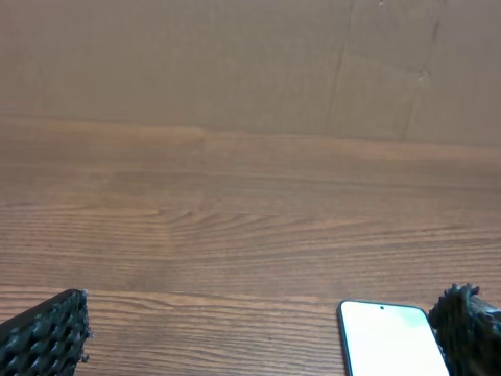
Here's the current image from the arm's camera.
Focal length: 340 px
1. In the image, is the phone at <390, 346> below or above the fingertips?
below
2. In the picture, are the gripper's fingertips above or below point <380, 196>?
below
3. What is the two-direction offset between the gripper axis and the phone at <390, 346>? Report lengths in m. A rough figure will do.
right by 0.11 m, down by 0.15 m
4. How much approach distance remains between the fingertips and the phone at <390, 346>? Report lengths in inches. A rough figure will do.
approx. 4 in
